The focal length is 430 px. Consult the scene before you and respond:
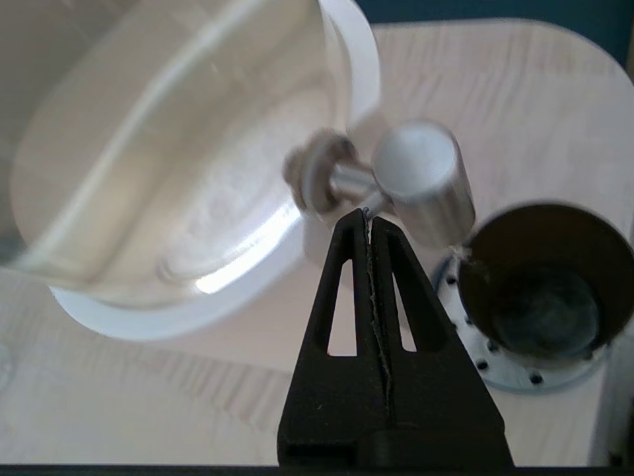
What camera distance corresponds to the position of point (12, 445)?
537mm

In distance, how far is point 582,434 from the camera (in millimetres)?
296

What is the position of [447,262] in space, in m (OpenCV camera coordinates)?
(0.104, 0.020, 0.341)

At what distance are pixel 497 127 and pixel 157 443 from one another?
47.4cm

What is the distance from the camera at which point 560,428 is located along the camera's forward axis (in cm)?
30.3

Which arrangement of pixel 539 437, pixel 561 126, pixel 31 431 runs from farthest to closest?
1. pixel 31 431
2. pixel 561 126
3. pixel 539 437

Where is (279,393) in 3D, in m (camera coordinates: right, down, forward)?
(-0.036, 0.149, 0.407)

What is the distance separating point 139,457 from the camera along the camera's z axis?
1.467 ft

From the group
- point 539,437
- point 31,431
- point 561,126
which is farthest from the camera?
point 31,431

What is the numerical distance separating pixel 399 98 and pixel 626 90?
0.216 m

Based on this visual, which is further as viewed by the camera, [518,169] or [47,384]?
[47,384]

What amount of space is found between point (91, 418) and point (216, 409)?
179mm

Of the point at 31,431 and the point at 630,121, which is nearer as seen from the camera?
the point at 630,121

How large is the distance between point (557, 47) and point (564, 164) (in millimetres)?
136

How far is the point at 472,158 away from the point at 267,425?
1.060 feet

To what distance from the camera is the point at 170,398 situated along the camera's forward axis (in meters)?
0.459

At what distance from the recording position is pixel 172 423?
44.6 cm

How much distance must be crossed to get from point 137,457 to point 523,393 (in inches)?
15.20

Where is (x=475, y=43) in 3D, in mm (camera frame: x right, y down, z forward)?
(177, -216, 473)

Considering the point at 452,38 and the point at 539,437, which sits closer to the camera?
the point at 539,437

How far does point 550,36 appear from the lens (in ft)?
1.432

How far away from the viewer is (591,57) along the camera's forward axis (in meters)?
0.408

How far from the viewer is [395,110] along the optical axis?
1.584ft
